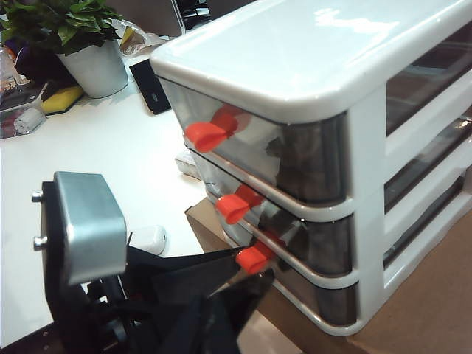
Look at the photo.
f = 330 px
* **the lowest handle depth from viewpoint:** 218mm
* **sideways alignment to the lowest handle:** 17mm to the right
